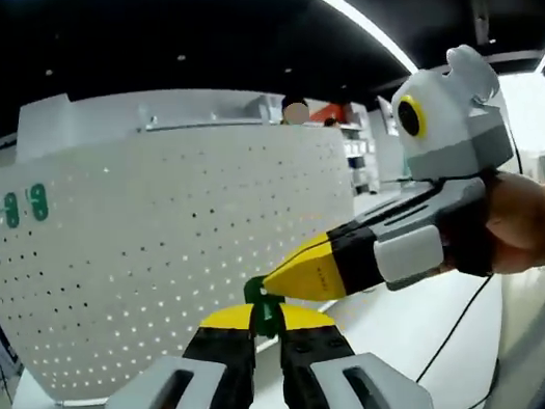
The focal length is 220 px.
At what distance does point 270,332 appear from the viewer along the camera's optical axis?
0.341 ft

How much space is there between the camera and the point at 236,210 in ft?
1.011

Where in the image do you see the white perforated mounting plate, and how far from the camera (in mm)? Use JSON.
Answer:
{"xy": [176, 237], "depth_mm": 258}

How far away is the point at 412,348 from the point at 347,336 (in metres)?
0.120

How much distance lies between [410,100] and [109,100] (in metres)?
3.063

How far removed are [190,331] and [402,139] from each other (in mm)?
334

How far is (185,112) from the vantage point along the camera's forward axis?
2539mm

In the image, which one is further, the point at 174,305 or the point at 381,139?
the point at 381,139

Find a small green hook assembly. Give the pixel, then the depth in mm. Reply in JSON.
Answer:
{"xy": [262, 297], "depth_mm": 118}

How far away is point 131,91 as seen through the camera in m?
2.121

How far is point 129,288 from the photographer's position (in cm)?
21.7

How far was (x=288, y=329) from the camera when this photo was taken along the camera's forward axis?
77 mm

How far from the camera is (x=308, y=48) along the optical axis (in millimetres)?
2441

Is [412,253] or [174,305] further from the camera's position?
[174,305]

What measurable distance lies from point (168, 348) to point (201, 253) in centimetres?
15.3

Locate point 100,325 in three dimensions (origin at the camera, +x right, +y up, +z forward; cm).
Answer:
(-21.9, -15.8, 18.6)

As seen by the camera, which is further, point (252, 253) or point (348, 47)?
point (348, 47)

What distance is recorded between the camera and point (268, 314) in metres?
0.110

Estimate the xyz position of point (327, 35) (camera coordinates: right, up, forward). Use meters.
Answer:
(0.757, 2.224, 2.227)
